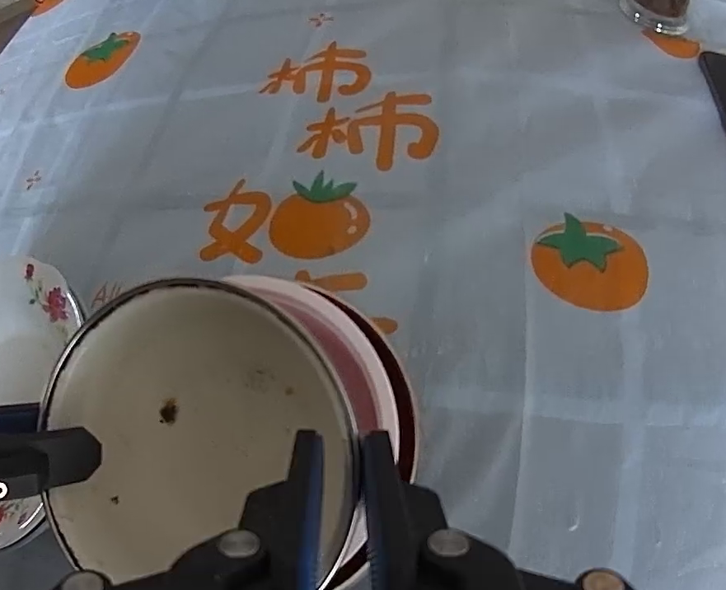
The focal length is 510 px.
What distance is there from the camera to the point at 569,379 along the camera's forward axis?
8.53 inches

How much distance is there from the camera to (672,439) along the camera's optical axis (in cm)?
19.5

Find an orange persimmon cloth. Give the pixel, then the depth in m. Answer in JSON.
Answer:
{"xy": [516, 103], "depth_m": 0.294}

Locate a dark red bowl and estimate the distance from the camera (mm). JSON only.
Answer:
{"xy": [405, 408], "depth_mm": 165}

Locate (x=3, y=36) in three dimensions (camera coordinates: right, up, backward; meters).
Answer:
(-2.532, 1.913, -2.588)

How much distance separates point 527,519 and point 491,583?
0.473ft

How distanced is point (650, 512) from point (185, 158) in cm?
34.4

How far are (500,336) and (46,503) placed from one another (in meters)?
0.201

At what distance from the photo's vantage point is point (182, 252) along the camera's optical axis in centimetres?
28.6

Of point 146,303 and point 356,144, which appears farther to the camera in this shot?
point 356,144

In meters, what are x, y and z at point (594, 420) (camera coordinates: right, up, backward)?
(0.105, -0.055, -0.206)

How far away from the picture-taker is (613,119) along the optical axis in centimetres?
27.8

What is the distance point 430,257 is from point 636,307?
0.109m

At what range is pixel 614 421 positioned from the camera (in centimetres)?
20.4

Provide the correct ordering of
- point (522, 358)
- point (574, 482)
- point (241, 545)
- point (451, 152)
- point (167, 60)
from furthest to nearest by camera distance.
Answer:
point (167, 60) → point (451, 152) → point (522, 358) → point (574, 482) → point (241, 545)

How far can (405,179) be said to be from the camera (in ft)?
0.919

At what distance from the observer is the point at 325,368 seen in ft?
0.430

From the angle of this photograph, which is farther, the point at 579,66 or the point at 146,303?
the point at 579,66

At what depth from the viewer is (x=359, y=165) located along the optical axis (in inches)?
11.43
